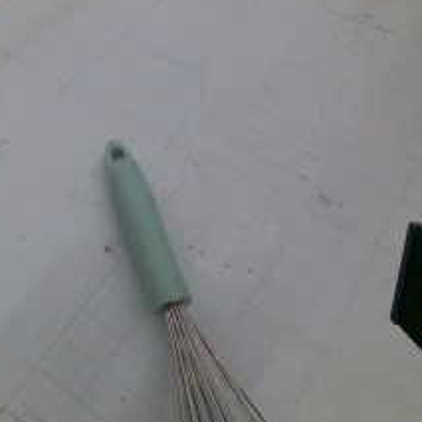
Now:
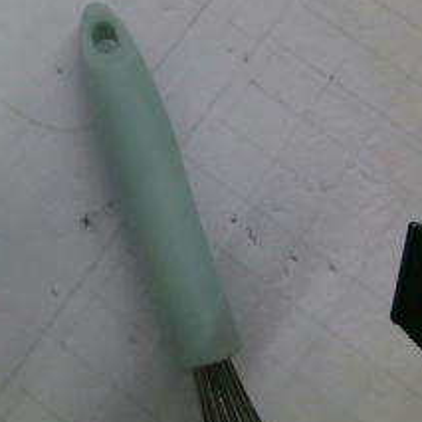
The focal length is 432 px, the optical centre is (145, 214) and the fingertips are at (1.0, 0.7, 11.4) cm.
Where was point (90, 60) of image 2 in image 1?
[110, 165]
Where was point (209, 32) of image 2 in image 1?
[174, 153]
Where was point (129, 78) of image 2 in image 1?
[130, 171]
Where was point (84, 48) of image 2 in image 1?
[106, 161]
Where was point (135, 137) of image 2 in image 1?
[133, 198]
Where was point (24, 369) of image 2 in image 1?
[69, 330]
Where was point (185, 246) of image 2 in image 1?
[159, 247]
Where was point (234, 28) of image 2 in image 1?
[188, 150]
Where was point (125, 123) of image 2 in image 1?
[128, 192]
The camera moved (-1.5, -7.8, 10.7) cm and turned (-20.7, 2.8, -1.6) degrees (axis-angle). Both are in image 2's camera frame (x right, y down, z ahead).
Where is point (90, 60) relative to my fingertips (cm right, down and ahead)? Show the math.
Match in image 1: (110, 165)
Lens distortion: small
Without the rotation = (110, 165) rotated by (20.7, -2.8, 1.6) degrees = (87, -10)
Parallax in y = -10 − 60 = -70 px
Pixels from centre = -10 − 214 = -224 px
Depth = (focal length × move down − pixels from centre × move ahead) / parallax = (432 × (-7.8) − (-224) × 10.7) / (-70) = (-3369.6 − (-2396.8)) / (-70) = -972.8 / (-70) = 13.9 cm
Right of the camera = (x − centre x) × depth / focal length = (90 − 145) × 13.9 / 432 = -1.8 cm
Down from the camera = (y − centre y) × depth / focal length = (60 − 214) × 13.9 / 432 = -5.0 cm
From the fingertips = (right, down, depth) − fingertips = (-1.8, -5.0, 13.9) − (1.0, 0.7, 11.4) = (-2.8, -5.7, 2.5) cm
Is that point where the fingertips would close? no
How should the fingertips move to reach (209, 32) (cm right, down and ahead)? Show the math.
Match in image 1: (174, 153)
Lens distortion: small
Without the rotation = (174, 153) rotated by (20.7, -2.8, 1.6) degrees = (159, -22)
Parallax in y = -22 − 32 = -54 px
Pixels from centre = -22 − 214 = -236 px
Depth = (focal length × move down − pixels from centre × move ahead) / parallax = (432 × (-7.8) − (-236) × 10.7) / (-54) = (-3369.6 − (-2525.2)) / (-54) = -844.4 / (-54) = 15.6 cm
Right of the camera = (x − centre x) × depth / focal length = (209 − 145) × 15.6 / 432 = 2.3 cm
Down from the camera = (y − centre y) × depth / focal length = (32 − 214) × 15.6 / 432 = -6.6 cm
From the fingertips = (right, down, depth) − fingertips = (2.3, -6.6, 15.6) − (1.0, 0.7, 11.4) = (1.3, -7.3, 4.2) cm
Is that point where the fingertips would close? no
